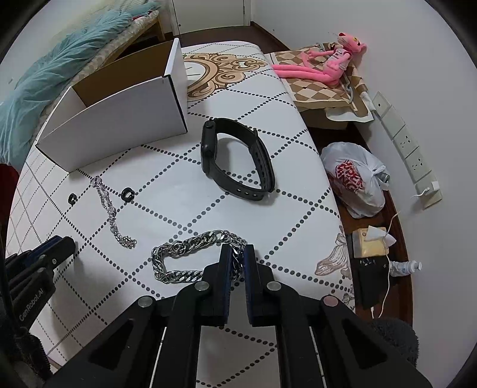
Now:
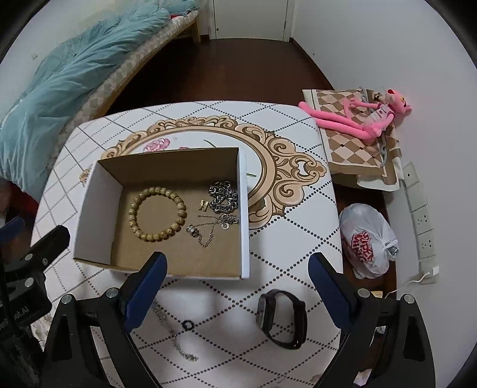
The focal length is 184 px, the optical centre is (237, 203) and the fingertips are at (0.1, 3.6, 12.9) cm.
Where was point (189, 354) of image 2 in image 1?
[126, 237]
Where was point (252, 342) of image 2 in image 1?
[203, 201]
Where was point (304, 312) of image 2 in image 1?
[259, 141]
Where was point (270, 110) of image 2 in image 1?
[215, 45]
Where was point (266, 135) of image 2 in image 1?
[210, 55]
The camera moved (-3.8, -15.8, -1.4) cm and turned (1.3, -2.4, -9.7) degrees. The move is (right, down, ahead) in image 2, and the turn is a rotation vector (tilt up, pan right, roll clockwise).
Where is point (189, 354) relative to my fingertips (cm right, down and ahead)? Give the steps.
Same point in image 1: (126, 237)
Lens distortion: too large to triangulate
Depth ≈ 15.4 cm
Right of the camera ≈ -5.5 cm
Down from the camera ≈ 17.5 cm
Offset = (right, down, depth) - fingertips = (-5.5, 17.5, 15.4) - (0.1, 3.6, 12.9) = (-5.6, 13.9, 2.5) cm
If I closed now, would that point be between the fingertips? no
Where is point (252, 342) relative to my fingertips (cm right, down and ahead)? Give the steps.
Same point in image 1: (203, 201)
Lens distortion: too large to triangulate
Depth ≈ 16.3 cm
Right of the camera ≈ 1.8 cm
Down from the camera ≈ 15.6 cm
Offset = (right, down, depth) - fingertips = (1.8, 15.6, 16.3) - (0.1, 3.6, 12.9) = (1.7, 12.0, 3.4) cm
If I closed now, would that point be between the fingertips? no
